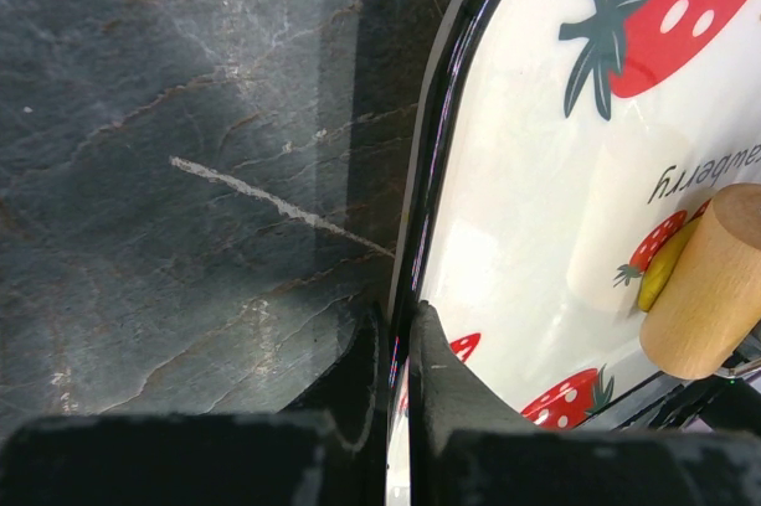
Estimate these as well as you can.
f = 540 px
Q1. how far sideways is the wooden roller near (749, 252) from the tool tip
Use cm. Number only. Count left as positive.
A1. -13.2

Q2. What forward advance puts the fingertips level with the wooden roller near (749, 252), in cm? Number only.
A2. 4.7

